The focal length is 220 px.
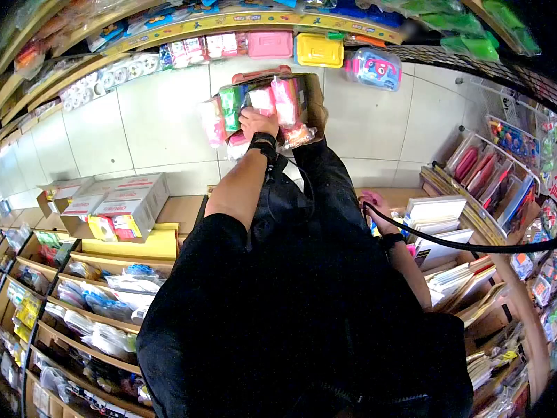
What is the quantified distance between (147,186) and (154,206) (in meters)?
0.134

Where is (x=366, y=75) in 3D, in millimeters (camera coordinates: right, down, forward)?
(407, -602, 779)

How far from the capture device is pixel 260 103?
54.0 cm

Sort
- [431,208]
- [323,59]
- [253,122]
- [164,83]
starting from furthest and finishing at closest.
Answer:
1. [431,208]
2. [164,83]
3. [323,59]
4. [253,122]

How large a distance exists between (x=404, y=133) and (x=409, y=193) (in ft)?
2.116

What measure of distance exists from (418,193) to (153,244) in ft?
7.046

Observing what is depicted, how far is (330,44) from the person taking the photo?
734 mm

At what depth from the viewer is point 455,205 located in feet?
3.574

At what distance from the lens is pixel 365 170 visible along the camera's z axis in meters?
1.482

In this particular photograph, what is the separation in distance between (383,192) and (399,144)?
453 mm

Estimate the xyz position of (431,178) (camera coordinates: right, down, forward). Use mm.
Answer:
(1282, -252, 1454)

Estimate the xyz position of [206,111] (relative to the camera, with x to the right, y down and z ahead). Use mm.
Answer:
(-204, -279, 545)

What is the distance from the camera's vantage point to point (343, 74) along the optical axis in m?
1.022

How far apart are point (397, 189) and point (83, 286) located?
237.9 cm

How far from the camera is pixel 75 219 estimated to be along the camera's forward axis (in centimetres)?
109.9

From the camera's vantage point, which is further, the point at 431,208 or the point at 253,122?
the point at 431,208

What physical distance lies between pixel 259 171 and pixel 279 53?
0.781m

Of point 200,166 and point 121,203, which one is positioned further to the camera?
point 200,166

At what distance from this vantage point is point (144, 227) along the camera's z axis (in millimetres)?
942

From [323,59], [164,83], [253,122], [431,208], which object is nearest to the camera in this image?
[253,122]

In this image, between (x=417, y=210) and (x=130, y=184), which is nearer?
(x=417, y=210)

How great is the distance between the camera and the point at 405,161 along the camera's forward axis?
1.493m

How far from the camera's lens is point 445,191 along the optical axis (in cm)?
133.1
